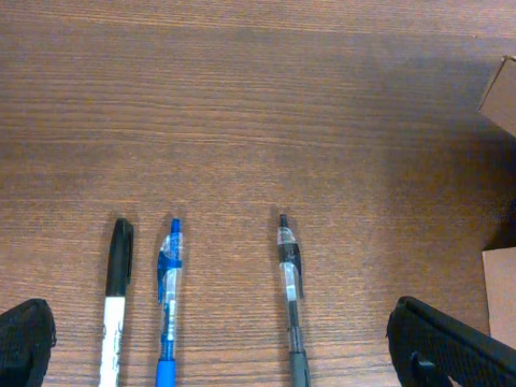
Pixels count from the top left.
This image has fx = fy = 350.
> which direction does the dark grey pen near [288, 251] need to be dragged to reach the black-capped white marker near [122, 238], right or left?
left
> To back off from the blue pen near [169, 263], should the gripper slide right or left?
right
